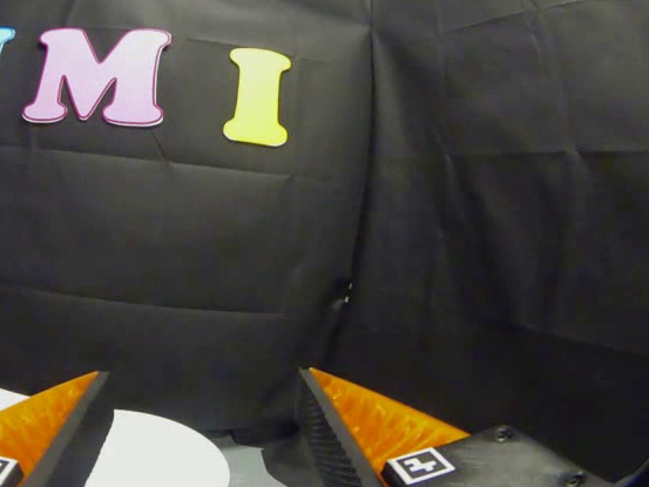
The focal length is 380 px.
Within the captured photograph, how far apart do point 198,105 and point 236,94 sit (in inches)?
4.25

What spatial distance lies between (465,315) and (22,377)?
1.18 meters

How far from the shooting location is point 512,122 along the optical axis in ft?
2.35

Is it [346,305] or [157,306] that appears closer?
[157,306]

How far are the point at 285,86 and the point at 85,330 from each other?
3.101 feet

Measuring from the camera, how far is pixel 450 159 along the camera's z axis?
0.86 meters

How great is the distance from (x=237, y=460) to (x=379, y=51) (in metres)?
1.66

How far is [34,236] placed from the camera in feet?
2.44

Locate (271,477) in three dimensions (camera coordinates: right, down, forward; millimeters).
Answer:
(-100, 955, 1087)

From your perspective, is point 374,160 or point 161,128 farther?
point 374,160

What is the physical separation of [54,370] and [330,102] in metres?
1.18

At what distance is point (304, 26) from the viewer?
978 mm

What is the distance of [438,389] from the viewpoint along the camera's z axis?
0.82 meters

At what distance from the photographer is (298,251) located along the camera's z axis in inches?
40.86

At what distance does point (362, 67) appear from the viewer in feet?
3.45

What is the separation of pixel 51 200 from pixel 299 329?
0.79 metres

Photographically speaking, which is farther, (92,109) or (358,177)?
(358,177)

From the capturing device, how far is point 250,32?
91.1 cm

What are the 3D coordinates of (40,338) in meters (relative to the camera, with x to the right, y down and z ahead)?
(-0.730, 0.326, 0.777)

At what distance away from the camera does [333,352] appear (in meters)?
1.12

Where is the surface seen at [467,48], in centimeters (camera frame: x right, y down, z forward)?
(40.8, -52.8, 78.6)
